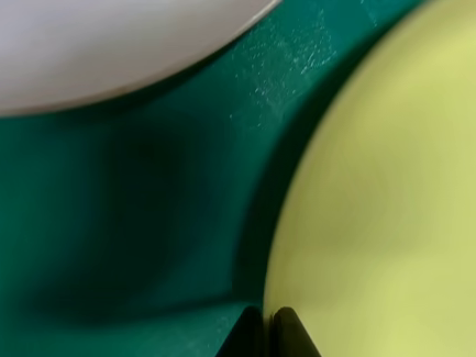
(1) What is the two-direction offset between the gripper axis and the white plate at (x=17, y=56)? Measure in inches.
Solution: 2.2 inches left, then 2.6 inches up.
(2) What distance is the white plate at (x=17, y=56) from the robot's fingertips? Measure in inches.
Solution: 3.4 inches.
